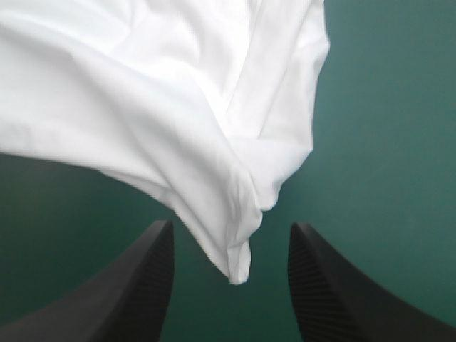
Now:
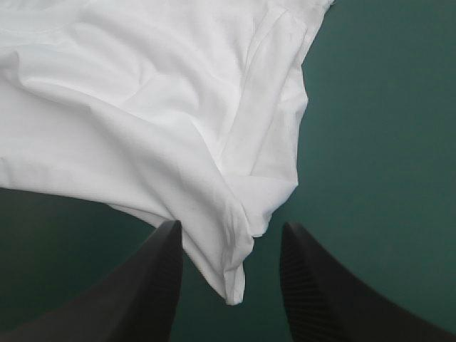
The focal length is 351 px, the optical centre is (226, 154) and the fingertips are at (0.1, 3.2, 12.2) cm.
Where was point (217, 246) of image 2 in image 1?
[220, 219]
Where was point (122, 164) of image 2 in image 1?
[114, 124]
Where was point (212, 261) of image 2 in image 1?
[215, 235]
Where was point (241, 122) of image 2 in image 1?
[250, 75]
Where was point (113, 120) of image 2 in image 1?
[100, 70]
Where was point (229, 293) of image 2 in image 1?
[233, 271]
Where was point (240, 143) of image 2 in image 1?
[248, 100]
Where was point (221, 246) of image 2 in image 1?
[224, 220]
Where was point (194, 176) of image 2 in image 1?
[194, 139]
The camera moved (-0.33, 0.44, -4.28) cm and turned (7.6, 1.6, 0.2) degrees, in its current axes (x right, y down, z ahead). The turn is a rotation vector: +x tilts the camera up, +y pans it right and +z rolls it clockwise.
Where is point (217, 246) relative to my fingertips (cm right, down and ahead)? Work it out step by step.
In image 1: (220, 219)
Lens distortion: small
Corrected for the turn = (220, 219) rotated by (-7.6, -1.6, -0.2) degrees = (210, 269)
Parallax in y = 269 − 246 = 23 px
Pixels from centre = 269 − 154 = 115 px
Depth = (focal length × move down − pixels from centre × move ahead) / parallax = (351 × 0.44 − 115 × (-4.28)) / 23 = (154.44 − (-492.2)) / 23 = 646.64 / 23 = 28.1 cm
Right of the camera = (x − centre x) × depth / focal length = (217 − 226) × 28.1 / 351 = -0.7 cm
Down from the camera = (y − centre y) × depth / focal length = (246 − 154) × 28.1 / 351 = 7.4 cm
From the fingertips = (right, down, depth) − fingertips = (-0.7, 7.4, 28.1) − (0.1, 3.2, 12.2) = (-0.8, 4.2, 15.9) cm
Would the fingertips close on that exact spot? no
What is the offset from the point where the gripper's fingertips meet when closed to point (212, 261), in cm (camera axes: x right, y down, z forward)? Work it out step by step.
In image 1: (215, 235)
Lens distortion: small
Corrected for the turn = (215, 235) rotated by (-7.6, -1.6, -0.2) degrees = (205, 286)
Parallax in y = 286 − 261 = 25 px
Pixels from centre = 286 − 154 = 132 px
Depth = (focal length × move down − pixels from centre × move ahead) / parallax = (351 × 0.44 − 132 × (-4.28)) / 25 = (154.44 − (-564.96)) / 25 = 719.4 / 25 = 28.8 cm
Right of the camera = (x − centre x) × depth / focal length = (212 − 226) × 28.8 / 351 = -1.1 cm
Down from the camera = (y − centre y) × depth / focal length = (261 − 154) × 28.8 / 351 = 8.8 cm
From the fingertips = (right, down, depth) − fingertips = (-1.1, 8.8, 28.8) − (0.1, 3.2, 12.2) = (-1.2, 5.6, 16.6) cm
Would the fingertips close on that exact spot? no
